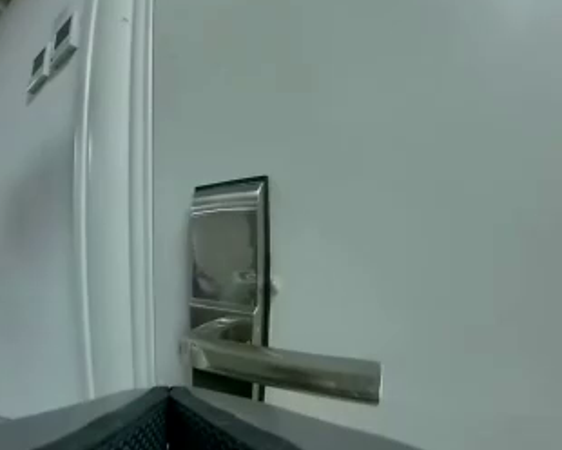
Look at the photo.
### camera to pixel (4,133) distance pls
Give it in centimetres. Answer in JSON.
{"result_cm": 47.4}

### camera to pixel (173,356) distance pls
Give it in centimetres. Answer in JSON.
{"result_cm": 23.9}

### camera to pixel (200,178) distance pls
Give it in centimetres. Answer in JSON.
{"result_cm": 24.5}

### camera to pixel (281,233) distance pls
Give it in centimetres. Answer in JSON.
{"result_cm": 21.7}

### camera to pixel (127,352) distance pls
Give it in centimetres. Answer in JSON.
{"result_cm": 24.9}

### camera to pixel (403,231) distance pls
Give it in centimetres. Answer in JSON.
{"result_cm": 19.0}

